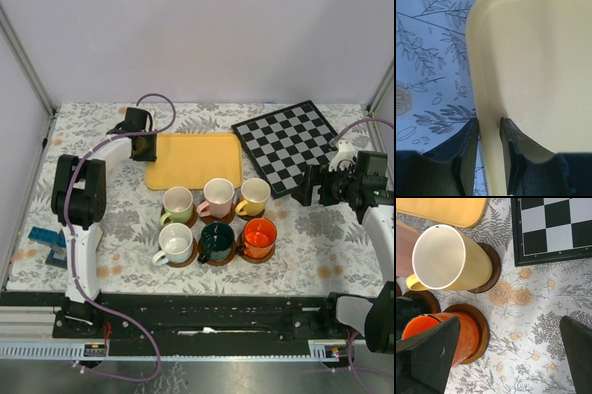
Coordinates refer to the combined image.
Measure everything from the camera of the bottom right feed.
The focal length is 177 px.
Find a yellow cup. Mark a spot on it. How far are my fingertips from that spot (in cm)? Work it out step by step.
Where the fingertips would meet: at (509, 319), depth ~ 14.9 cm
Yellow cup: at (446, 259), depth ~ 25.8 cm
Ahead = object depth - fingertip depth = 25.8 - 14.9 = 10.9 cm
Right of the fingertips ~ -9.4 cm
Down from the fingertips ~ -7.5 cm
Straight-line distance = sqrt(ahead**2 + right**2 + down**2) = sqrt(10.9**2 + (-9.4)**2 + (-7.5)**2) = 16.2 cm
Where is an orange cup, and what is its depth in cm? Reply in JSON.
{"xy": [468, 335], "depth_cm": 26.2}
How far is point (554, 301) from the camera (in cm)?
27.6
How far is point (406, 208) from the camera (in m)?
0.374
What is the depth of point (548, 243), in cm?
25.9
